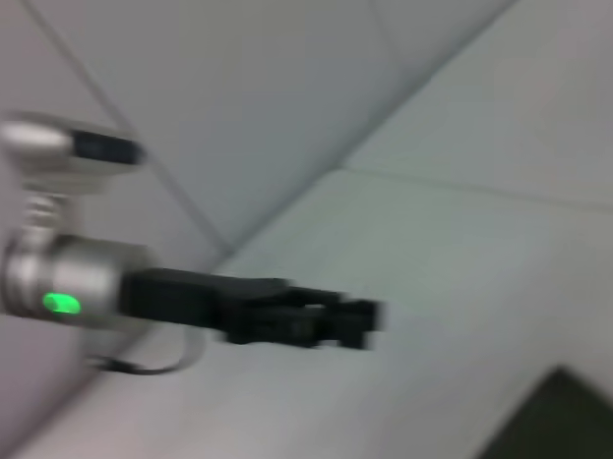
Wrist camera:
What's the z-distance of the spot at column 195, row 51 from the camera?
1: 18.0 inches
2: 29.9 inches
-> 2
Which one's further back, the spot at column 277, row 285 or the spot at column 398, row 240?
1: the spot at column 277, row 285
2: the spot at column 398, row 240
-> 2
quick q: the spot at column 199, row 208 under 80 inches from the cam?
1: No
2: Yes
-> 2
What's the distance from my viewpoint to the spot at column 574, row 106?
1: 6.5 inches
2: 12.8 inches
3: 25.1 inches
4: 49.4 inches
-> 3
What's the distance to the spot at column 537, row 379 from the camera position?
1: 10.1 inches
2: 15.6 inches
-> 2
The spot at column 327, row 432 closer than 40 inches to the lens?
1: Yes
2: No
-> 1
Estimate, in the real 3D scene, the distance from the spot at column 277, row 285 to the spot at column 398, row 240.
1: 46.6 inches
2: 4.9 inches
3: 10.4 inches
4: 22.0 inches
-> 3
